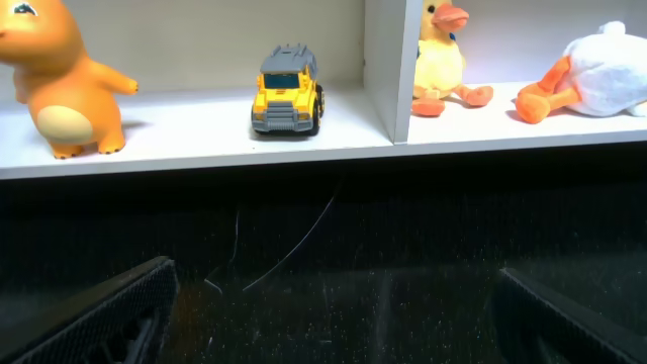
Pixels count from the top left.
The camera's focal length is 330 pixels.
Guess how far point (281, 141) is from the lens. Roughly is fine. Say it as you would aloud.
three hundred sixteen millimetres
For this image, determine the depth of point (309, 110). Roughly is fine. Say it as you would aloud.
two hundred ninety-two millimetres
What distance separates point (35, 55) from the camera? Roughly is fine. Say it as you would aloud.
two hundred fifty millimetres
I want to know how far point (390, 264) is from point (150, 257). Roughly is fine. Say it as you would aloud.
two hundred thirty-five millimetres
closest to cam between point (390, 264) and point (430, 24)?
point (390, 264)
